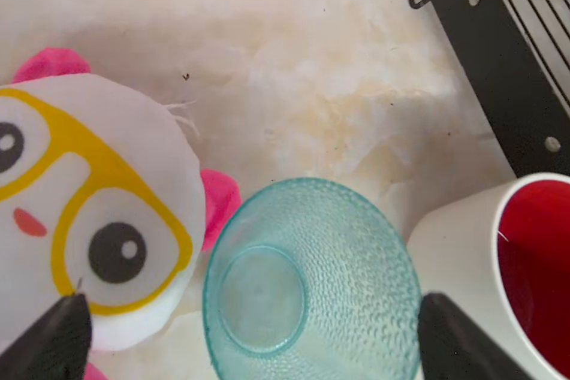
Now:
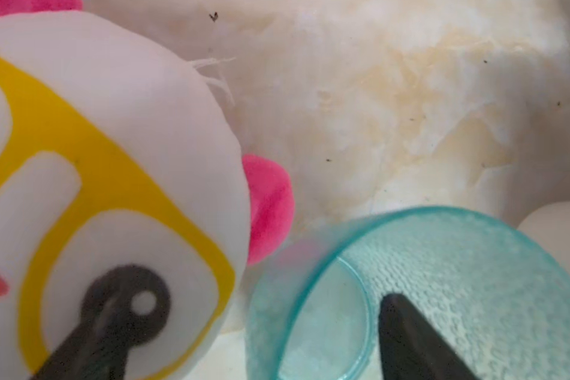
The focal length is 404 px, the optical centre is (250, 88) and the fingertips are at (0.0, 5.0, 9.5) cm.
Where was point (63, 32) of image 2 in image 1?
[79, 86]
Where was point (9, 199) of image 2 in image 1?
[48, 180]
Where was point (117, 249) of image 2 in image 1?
[112, 211]
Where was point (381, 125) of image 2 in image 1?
[313, 153]
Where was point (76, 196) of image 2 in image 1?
[87, 179]
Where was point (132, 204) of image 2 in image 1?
[121, 184]
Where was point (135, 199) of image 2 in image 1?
[123, 182]
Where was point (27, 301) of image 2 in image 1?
[57, 240]
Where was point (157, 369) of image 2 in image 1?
[138, 299]
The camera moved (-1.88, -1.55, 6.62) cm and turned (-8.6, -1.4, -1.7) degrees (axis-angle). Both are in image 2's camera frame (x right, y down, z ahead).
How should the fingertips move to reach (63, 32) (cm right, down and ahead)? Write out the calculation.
In image 1: (79, 86)
Lens distortion: small
Corrected for the turn = (79, 86) rotated by (8.6, 1.4, 1.7) degrees = (89, 20)
Shift in x = 89 − 63 = 26 px
Pixels from centre = 89 − 250 = -161 px
Depth = (focal length × move right − pixels from centre × move ahead) ÷ shift = (404 × (-1.88) − (-161) × 6.62) ÷ 26 = (-759.52 − (-1065.82)) ÷ 26 = 306.3 ÷ 26 = 11.8 cm
Right of the camera = (x − centre x) × depth ÷ focal length = (63 − 250) × 11.8 ÷ 404 = -5.5 cm
Down from the camera = (y − centre y) × depth ÷ focal length = (32 − 88) × 11.8 ÷ 404 = -1.6 cm
Offset = (right, down, depth) − fingertips = (-5.5, -1.6, 11.8) − (0.0, 5.0, 9.5) = (-5.5, -6.6, 2.3) cm
Would closing now pinch that exact spot? no
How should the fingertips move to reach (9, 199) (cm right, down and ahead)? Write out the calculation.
In image 1: (48, 180)
Lens distortion: small
Corrected for the turn = (48, 180) rotated by (8.6, 1.4, 1.7) degrees = (63, 112)
Shift in y = 112 − 199 = -87 px
Pixels from centre = 112 − 88 = 24 px
Depth = (focal length × move down − pixels from centre × move ahead) ÷ shift = (404 × (-1.55) − 24 × 6.62) ÷ (-87) = (-626.2 − 158.88) ÷ (-87) = -785.08 ÷ (-87) = 9.0 cm
Right of the camera ≈ -5.4 cm
Down from the camera ≈ 2.3 cm
Offset = (right, down, depth) − fingertips = (-5.4, 2.3, 9.0) − (0.0, 5.0, 9.5) = (-5.4, -2.7, -0.5) cm
Would closing now pinch that exact spot? no
